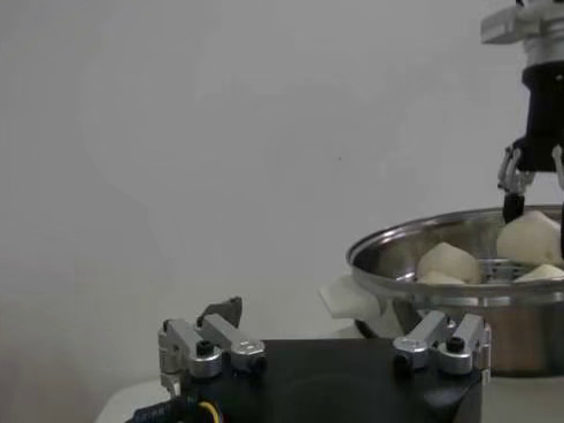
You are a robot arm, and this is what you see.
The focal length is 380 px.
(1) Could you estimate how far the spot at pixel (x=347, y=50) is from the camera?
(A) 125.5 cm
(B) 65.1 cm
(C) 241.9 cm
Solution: B
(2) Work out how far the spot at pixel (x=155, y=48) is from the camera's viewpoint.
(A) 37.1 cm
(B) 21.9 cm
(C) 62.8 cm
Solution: C
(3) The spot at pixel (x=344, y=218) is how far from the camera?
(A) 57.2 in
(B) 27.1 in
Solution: B
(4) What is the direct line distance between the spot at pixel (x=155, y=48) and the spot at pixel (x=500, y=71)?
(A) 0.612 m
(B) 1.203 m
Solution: A
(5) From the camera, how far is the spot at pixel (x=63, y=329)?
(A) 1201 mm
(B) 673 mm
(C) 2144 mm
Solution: B
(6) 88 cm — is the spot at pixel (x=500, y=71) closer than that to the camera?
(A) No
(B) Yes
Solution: B
